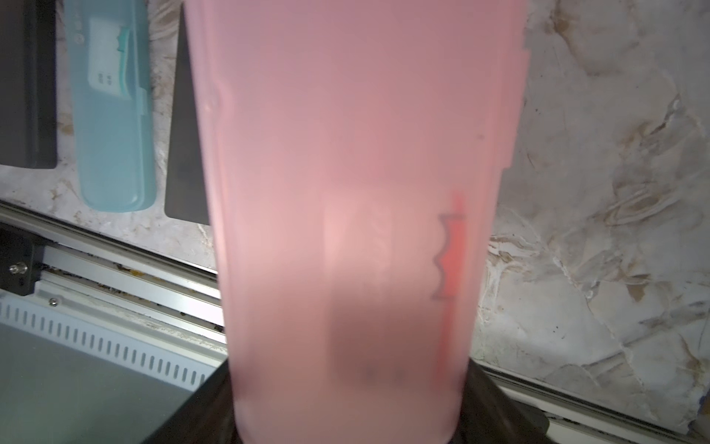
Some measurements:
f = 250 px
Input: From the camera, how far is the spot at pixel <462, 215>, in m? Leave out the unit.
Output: 0.066
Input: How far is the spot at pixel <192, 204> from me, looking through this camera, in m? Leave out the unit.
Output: 0.253
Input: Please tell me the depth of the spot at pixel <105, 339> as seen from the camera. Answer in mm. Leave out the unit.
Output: 301
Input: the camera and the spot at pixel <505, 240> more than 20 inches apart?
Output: No.
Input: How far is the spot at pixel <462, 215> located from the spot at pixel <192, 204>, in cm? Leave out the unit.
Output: 26.7
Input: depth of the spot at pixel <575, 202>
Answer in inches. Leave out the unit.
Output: 10.1
